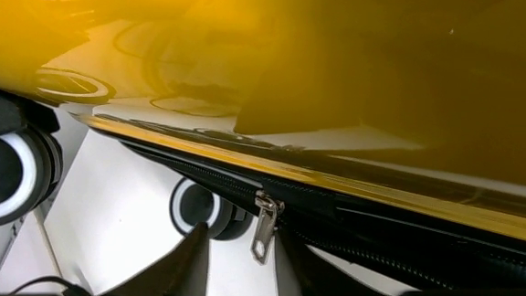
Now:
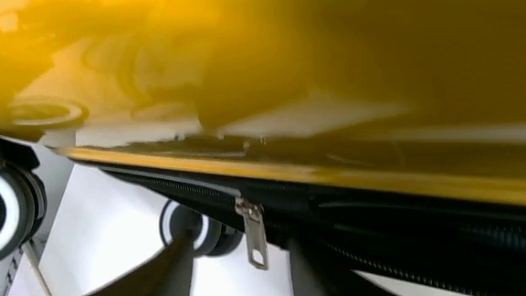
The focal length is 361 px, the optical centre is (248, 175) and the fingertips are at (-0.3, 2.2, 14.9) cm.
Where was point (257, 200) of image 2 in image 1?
[279, 197]
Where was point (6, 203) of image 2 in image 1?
[24, 164]
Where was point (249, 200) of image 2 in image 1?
[270, 195]
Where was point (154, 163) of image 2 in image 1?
[178, 146]
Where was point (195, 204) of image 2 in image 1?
[215, 189]
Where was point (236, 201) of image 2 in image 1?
[257, 193]
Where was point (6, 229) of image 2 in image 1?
[22, 191]
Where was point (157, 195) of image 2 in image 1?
[175, 173]
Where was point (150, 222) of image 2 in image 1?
[159, 195]
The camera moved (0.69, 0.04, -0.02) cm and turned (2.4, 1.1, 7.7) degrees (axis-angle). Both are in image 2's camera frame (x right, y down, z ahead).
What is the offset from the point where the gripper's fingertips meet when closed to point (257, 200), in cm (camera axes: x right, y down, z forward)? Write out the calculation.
In image 1: (279, 197)
Lens distortion: small
With the camera's turn undone = (279, 197) rotated by (-2.4, -1.1, -7.7) degrees = (276, 208)
Parallax in x = 276 - 257 = 19 px
Pixels from centre = 276 - 248 = 28 px
Depth = (focal length · move right - pixels from centre · move ahead) / parallax = (361 · 0.69 - 28 · (-0.02)) / 19 = (249.09 - (-0.56)) / 19 = 249.65 / 19 = 13.1 cm
Right of the camera = (x - centre x) · depth / focal length = (257 - 248) · 13.1 / 361 = 0.3 cm
Down from the camera = (y - centre y) · depth / focal length = (200 - 175) · 13.1 / 361 = 0.9 cm
Offset = (right, down, depth) - fingertips = (0.3, 0.9, 13.1) - (-0.3, 2.2, 14.9) = (0.6, -1.3, -1.8) cm
Between the fingers? no
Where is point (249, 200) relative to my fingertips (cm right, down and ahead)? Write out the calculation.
In image 1: (270, 195)
Lens distortion: small
With the camera's turn undone = (270, 195) rotated by (-2.4, -1.1, -7.7) degrees = (267, 207)
Parallax in x = 267 - 249 = 18 px
Pixels from centre = 267 - 248 = 19 px
Depth = (focal length · move right - pixels from centre · move ahead) / parallax = (361 · 0.69 - 19 · (-0.02)) / 18 = (249.09 - (-0.38)) / 18 = 249.47 / 18 = 13.9 cm
Right of the camera = (x - centre x) · depth / focal length = (249 - 248) · 13.9 / 361 = 0.0 cm
Down from the camera = (y - centre y) · depth / focal length = (200 - 175) · 13.9 / 361 = 1.0 cm
Offset = (right, down, depth) - fingertips = (0.0, 1.0, 13.9) - (-0.3, 2.2, 14.9) = (0.3, -1.2, -1.0) cm
Between the fingers? maybe
